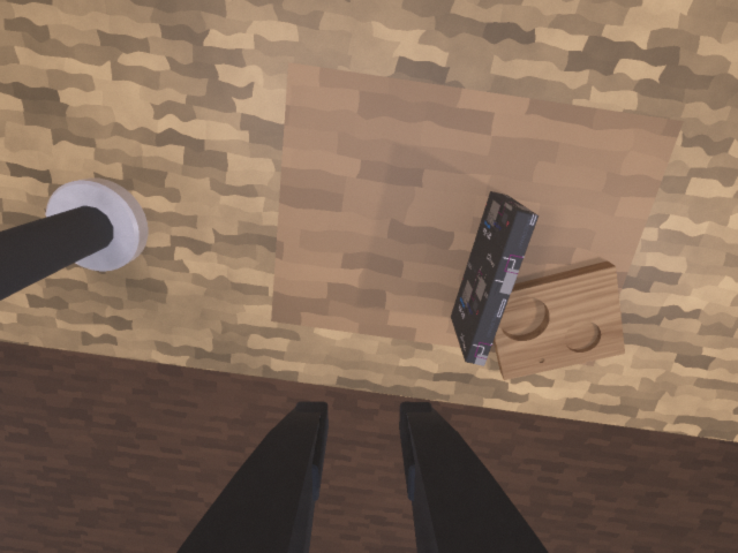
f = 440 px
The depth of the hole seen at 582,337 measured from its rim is 7mm.
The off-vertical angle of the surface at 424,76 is 89 degrees.
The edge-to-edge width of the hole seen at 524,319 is 50mm.
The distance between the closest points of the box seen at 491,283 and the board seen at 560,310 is 7mm.
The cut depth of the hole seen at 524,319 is 13mm.
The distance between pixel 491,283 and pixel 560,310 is 130mm.
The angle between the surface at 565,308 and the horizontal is 0 degrees.
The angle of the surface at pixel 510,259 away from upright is 90 degrees.
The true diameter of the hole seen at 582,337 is 36mm.
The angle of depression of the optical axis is 70 degrees.
